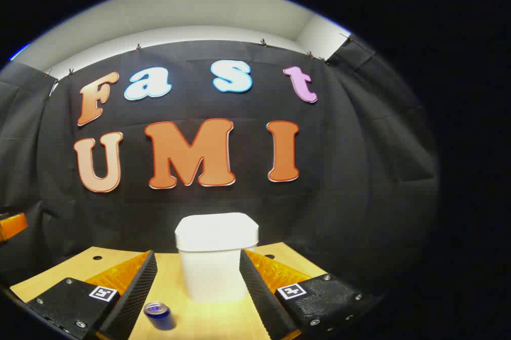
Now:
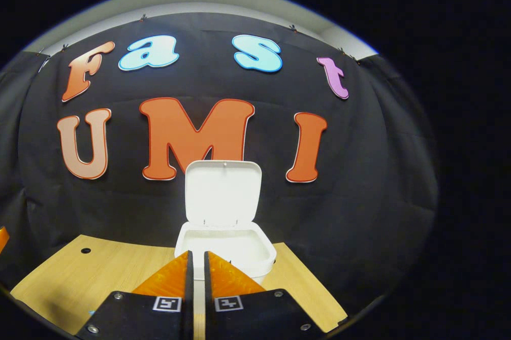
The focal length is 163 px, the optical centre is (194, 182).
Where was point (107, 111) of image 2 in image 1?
[119, 134]
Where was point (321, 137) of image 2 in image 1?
[294, 140]
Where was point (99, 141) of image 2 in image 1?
[112, 159]
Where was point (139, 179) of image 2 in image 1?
[146, 189]
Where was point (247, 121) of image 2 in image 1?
[228, 134]
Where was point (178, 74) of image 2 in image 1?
[172, 101]
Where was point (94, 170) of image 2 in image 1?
[107, 184]
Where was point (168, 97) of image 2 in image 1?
[166, 121]
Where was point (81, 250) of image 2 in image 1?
[93, 258]
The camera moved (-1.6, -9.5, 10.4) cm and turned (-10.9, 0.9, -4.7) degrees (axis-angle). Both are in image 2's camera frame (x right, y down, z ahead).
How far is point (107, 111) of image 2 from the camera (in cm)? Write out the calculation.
Same point in image 1: (119, 134)
Lens distortion: too large to triangulate
Estimated depth ≈ 43.1 cm
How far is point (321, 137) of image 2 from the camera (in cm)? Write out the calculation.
Same point in image 1: (294, 140)
Lens distortion: too large to triangulate
Estimated depth ≈ 44.2 cm
